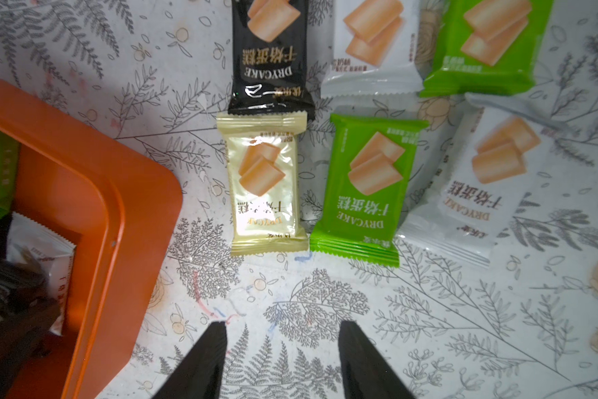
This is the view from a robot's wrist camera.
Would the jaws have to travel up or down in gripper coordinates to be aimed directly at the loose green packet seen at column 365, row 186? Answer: For pointing at the loose green packet seen at column 365, row 186, the required vertical shift in the tool frame is up.
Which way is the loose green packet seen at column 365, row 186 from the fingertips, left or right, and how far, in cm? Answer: For the loose green packet seen at column 365, row 186: 4.7 cm right.
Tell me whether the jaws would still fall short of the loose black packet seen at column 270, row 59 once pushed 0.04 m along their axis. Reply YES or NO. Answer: YES.
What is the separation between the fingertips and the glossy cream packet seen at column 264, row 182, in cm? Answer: 7.7 cm.
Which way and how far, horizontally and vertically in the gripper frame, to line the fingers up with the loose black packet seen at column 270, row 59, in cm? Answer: In the gripper's own frame, pointing the fingers straight at the loose black packet seen at column 270, row 59 calls for a shift of 0.8 cm left and 9.8 cm up.
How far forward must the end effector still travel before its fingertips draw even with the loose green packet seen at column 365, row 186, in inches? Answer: 2.4 in more.
